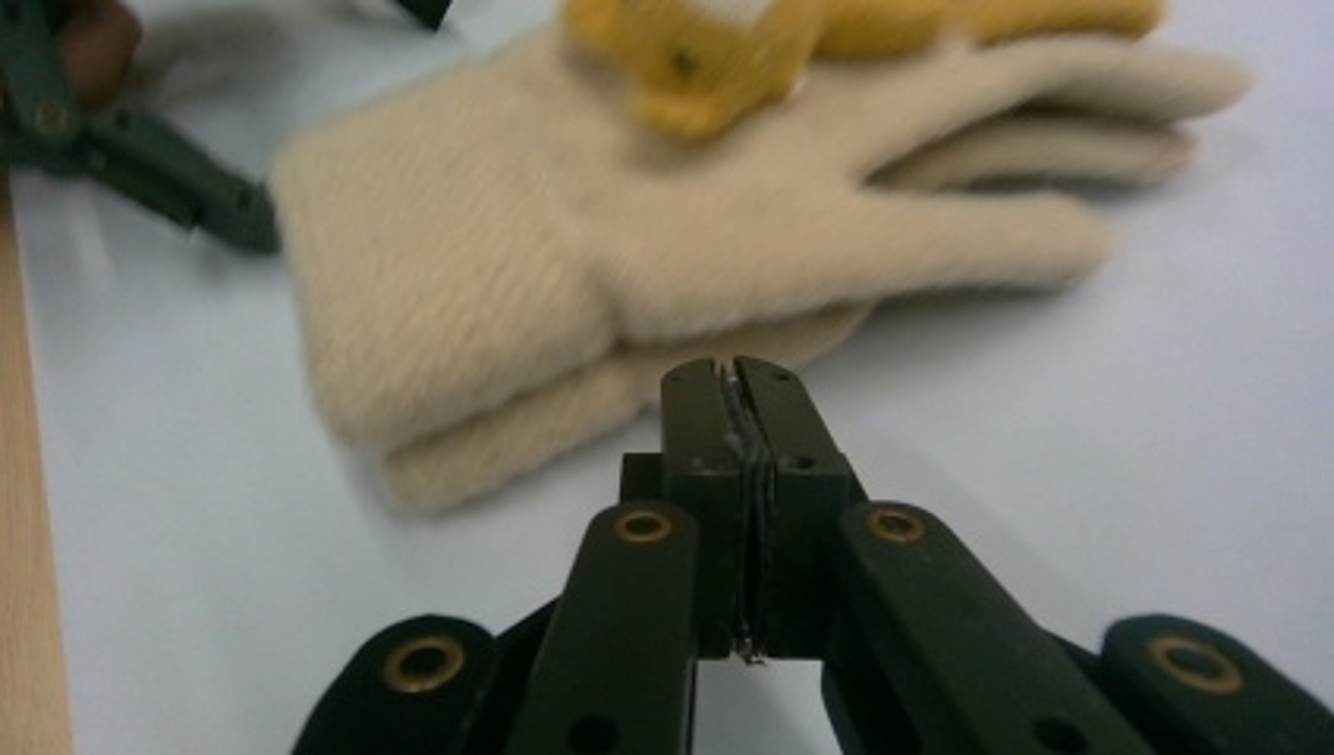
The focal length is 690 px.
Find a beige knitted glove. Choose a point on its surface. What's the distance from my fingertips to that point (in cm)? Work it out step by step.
Where the fingertips would meet: at (719, 416), depth ≈ 11.2 cm
Beige knitted glove: at (539, 253), depth ≈ 12.4 cm
Ahead = object depth − fingertip depth = 12.4 − 11.2 = 1.2 cm
Right of the fingertips ≈ -3.2 cm
Down from the fingertips ≈ -2.9 cm
Distance = √(ahead² + right² + down²) = √(1.2² + (-3.2)² + (-2.9)²) = 4.5 cm
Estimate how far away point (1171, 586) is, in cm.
11.8
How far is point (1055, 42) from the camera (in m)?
0.151
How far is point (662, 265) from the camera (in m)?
0.123
